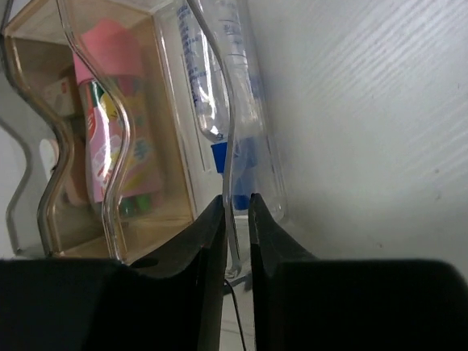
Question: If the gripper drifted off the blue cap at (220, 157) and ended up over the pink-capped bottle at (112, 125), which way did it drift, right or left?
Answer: left

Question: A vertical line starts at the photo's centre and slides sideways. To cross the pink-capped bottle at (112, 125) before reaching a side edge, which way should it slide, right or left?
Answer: left

